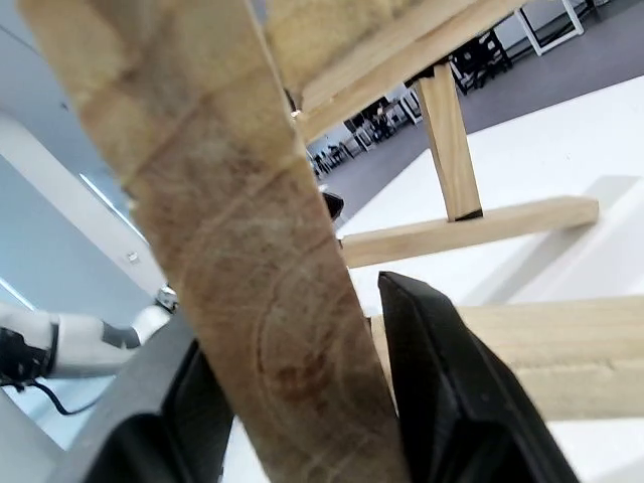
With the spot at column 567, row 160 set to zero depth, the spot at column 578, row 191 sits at -53 mm.
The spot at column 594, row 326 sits 108 mm from the camera.
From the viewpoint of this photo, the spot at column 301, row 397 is 65 mm away.
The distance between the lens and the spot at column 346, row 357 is 66 mm.
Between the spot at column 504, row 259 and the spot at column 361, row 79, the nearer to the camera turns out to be the spot at column 361, row 79.
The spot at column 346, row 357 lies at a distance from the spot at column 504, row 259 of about 291 mm.
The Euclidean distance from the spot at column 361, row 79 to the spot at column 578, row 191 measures 258 mm.
